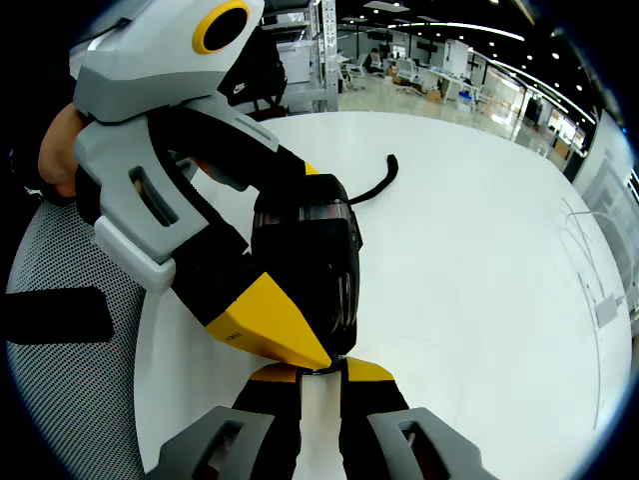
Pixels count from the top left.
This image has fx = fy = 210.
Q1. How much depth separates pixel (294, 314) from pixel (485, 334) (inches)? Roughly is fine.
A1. around 2 inches

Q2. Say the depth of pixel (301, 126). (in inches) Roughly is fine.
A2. around 13 inches

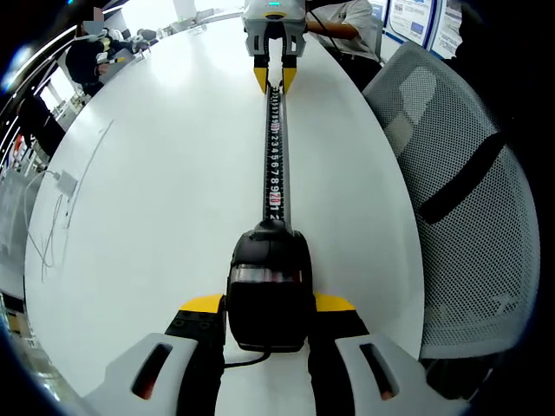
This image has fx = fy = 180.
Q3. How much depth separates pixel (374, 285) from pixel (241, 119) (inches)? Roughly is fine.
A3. around 3 inches

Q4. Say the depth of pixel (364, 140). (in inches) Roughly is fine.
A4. around 9 inches

